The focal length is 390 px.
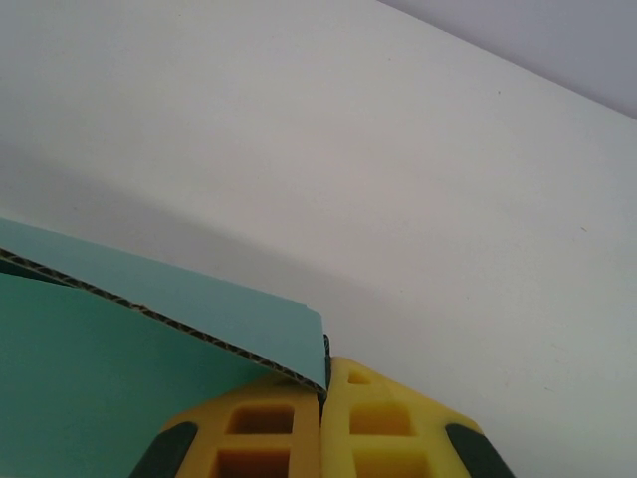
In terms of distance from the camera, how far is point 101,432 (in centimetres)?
16.2

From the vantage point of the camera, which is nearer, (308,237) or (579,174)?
(308,237)

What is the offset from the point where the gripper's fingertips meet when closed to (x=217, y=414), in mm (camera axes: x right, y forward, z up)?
(-19, -26, 5)

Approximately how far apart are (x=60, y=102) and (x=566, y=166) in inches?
16.96

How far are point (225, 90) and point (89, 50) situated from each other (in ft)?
0.321

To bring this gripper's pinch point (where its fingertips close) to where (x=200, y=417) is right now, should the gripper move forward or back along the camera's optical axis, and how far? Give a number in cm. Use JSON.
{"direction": "back", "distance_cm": 2.7}

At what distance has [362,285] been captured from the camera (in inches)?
9.51

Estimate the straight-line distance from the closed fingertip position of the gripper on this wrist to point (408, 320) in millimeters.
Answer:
155

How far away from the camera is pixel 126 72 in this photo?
0.275 m

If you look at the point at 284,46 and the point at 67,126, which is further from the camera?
the point at 284,46

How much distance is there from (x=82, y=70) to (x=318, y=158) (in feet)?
0.570

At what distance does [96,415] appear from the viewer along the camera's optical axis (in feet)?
0.536

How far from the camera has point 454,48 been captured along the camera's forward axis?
438 millimetres

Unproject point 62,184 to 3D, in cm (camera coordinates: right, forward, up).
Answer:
(-14.6, 21.7, 3.0)

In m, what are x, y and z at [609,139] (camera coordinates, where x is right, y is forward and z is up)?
(0.327, 0.434, 0.111)

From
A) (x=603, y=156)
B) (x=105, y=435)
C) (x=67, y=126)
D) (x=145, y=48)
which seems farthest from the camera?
(x=603, y=156)

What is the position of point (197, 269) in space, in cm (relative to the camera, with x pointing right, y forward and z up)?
(-6.8, 21.6, -1.7)

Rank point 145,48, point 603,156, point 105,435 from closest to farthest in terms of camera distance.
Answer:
1. point 105,435
2. point 145,48
3. point 603,156

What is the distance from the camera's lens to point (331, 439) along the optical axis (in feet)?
0.198

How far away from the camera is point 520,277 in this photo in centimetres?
28.5

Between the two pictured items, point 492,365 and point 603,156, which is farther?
point 603,156

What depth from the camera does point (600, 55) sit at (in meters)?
0.446

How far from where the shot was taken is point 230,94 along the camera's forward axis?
29.4cm

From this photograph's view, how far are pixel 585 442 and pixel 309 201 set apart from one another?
0.736 ft

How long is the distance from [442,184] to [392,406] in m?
0.265

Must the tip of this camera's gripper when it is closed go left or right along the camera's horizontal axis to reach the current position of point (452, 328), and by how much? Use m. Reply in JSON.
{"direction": "right", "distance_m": 0.082}

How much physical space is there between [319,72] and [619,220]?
30.9cm
